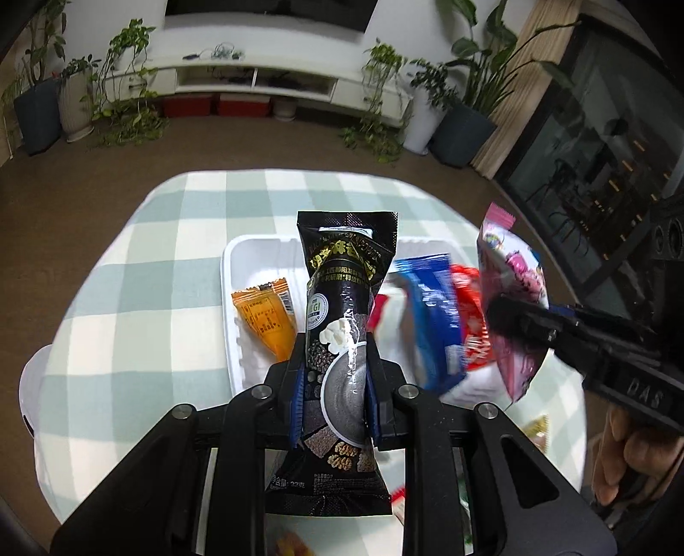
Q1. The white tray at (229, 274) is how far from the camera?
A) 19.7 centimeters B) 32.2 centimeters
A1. A

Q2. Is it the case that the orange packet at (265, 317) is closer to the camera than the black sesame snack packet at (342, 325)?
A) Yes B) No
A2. B

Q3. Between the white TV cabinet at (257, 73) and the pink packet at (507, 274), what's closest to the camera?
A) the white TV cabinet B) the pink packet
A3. B

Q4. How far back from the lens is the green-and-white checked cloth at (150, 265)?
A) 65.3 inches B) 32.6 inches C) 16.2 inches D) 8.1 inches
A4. D

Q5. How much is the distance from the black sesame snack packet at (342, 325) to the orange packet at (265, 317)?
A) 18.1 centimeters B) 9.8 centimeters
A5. B

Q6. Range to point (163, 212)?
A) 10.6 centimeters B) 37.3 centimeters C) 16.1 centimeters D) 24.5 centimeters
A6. D

